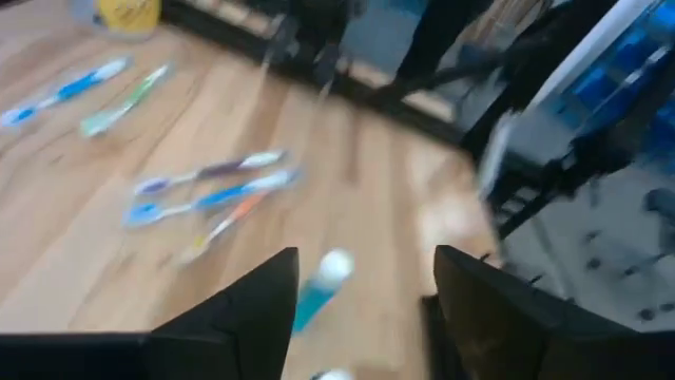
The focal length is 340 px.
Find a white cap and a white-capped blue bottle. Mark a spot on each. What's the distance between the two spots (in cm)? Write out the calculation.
White cap: pixel (335, 267), depth ≈ 24.6 cm
White-capped blue bottle: pixel (322, 285), depth ≈ 25.0 cm
Difference across the image ≈ 1.7 cm
Depth difference = 25.0 - 24.6 = 0.4 cm
Distance = √(difference across the image² + depth difference²) = √(1.7² + 0.4²) = 1.7 cm
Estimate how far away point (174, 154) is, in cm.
37.1
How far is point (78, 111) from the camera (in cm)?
35.5
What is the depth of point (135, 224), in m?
0.30
